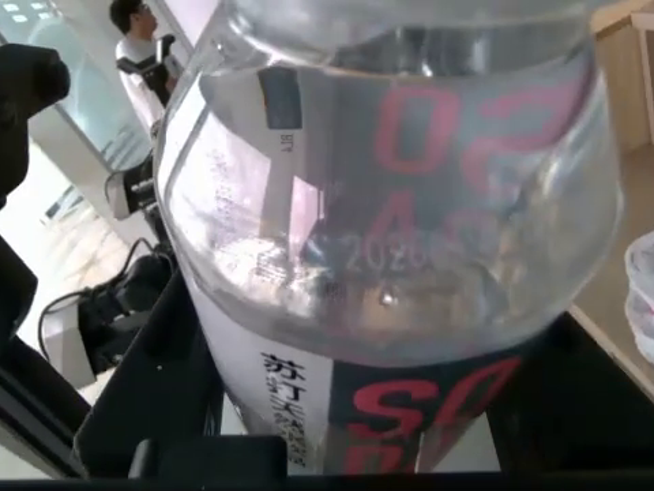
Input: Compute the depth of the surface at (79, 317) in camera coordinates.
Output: 61.5 centimetres
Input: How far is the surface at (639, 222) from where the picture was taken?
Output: 78.8 centimetres
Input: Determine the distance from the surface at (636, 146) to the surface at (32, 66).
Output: 97.8 centimetres
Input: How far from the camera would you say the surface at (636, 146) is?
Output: 86.3 centimetres
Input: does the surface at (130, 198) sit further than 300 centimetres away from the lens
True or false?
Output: false
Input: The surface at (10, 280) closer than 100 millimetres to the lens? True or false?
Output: false
